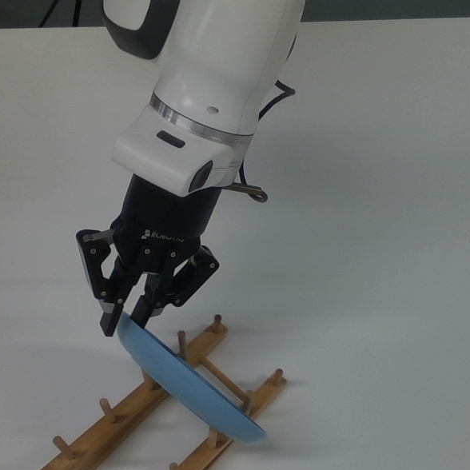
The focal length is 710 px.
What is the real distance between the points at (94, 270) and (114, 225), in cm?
4.3
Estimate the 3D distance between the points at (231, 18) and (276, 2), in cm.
3.3
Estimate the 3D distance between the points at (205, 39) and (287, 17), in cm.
6.1
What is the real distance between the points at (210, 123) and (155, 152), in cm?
5.4
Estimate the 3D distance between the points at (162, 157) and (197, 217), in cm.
9.0
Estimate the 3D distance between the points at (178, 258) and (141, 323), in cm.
8.3
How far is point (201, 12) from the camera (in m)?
0.509
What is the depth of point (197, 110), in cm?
53.2
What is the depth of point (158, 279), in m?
0.643
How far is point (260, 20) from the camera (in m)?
0.503
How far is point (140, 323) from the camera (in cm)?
67.1
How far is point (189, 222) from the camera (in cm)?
58.6
